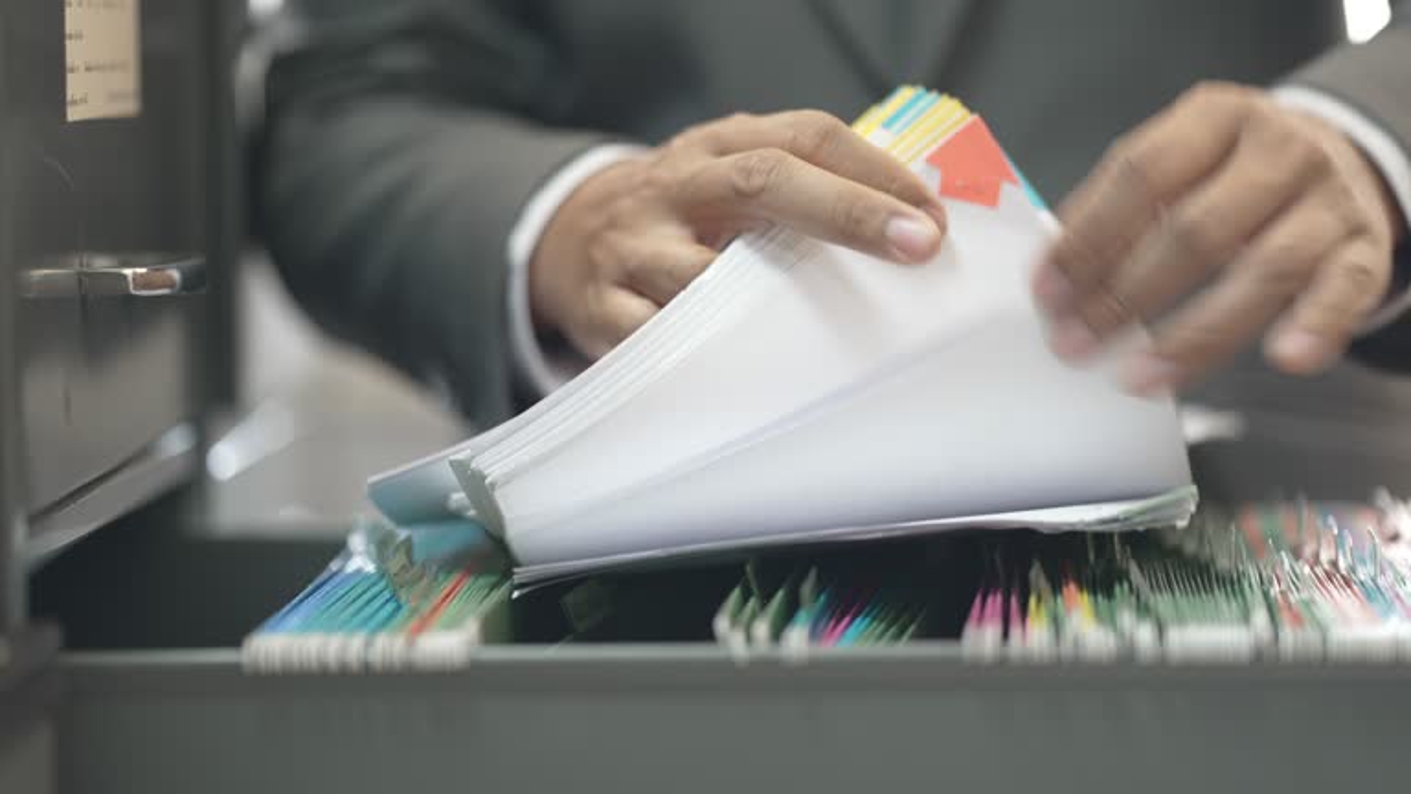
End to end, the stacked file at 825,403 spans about 0.280m.
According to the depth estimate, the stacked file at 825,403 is 0.815m from the camera.
